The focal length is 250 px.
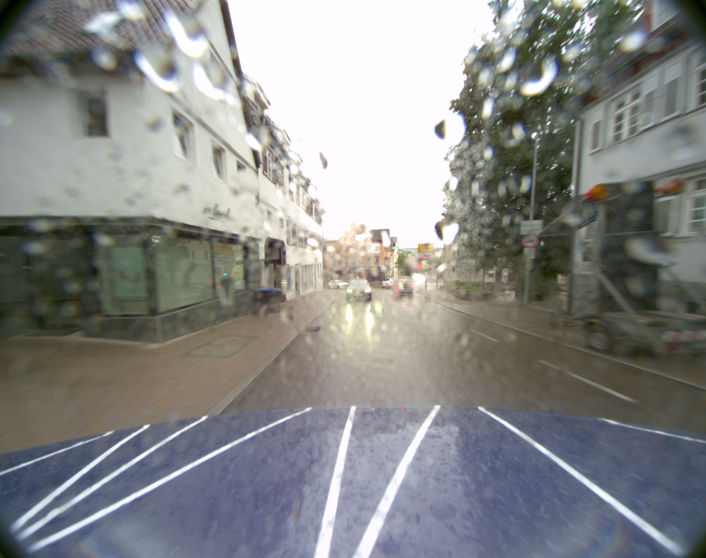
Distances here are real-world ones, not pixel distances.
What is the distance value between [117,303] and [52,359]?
13.6ft

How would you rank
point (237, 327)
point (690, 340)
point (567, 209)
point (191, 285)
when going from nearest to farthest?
point (690, 340) < point (191, 285) < point (237, 327) < point (567, 209)

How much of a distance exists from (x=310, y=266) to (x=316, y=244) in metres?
3.95

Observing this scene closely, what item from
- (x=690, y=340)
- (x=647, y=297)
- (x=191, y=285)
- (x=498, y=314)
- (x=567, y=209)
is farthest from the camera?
(x=567, y=209)

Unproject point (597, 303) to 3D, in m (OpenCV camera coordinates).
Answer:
(5.18, 0.45, 5.28)

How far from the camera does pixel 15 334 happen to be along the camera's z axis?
18.0ft

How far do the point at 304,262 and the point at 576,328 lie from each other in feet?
57.8

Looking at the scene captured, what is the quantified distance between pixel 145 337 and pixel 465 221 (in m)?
15.5

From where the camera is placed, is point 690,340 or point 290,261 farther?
point 290,261

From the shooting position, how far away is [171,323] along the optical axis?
5.76 meters

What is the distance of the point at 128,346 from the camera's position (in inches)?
207

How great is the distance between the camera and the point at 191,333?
6473 mm

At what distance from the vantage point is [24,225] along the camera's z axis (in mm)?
4722

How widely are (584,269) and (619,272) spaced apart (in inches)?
167

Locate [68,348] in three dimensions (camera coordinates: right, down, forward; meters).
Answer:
(-5.87, 1.36, 5.09)

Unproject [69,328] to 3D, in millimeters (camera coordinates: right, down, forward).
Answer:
(-7295, 1203, 6347)

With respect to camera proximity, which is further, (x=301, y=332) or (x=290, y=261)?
(x=290, y=261)

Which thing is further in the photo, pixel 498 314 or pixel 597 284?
pixel 498 314

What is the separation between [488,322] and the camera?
9183mm

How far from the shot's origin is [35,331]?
5.56m

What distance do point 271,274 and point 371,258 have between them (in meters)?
46.6

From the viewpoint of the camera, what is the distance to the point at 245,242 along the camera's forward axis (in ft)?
29.5

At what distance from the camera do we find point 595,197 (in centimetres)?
497
